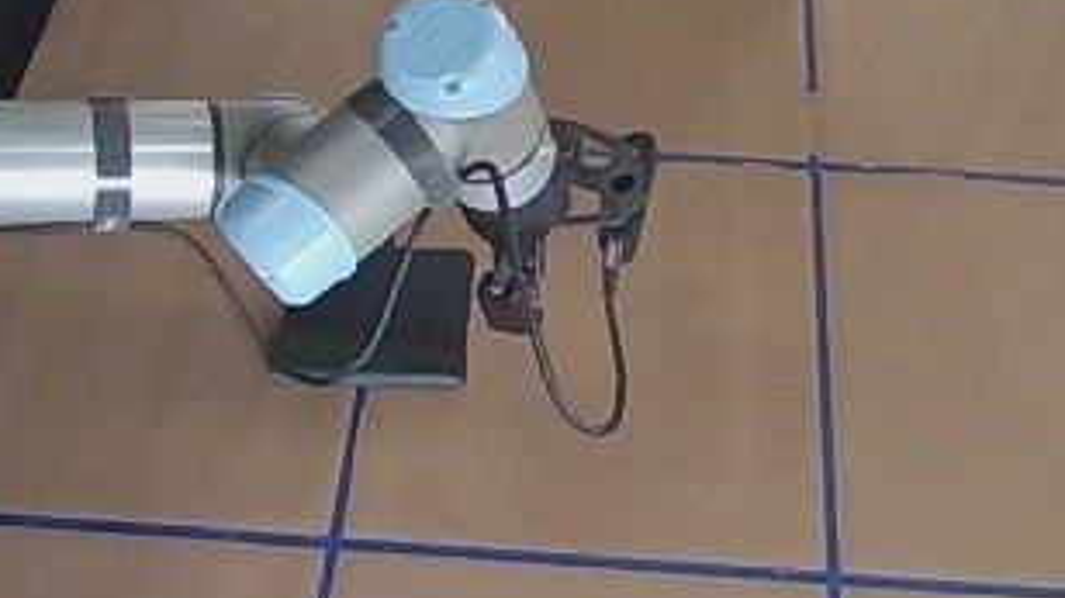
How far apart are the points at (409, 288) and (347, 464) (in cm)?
17.0
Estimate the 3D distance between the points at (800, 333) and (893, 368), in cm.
8.5
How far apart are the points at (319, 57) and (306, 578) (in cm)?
54.4
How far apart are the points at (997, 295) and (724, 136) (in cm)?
29.7
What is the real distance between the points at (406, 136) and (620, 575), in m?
0.474
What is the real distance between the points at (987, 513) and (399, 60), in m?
0.647
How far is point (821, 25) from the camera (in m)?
1.349
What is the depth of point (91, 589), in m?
1.004
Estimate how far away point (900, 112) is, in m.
1.281
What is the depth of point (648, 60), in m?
1.314
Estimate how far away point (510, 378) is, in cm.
110.9
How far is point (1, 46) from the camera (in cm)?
144.0
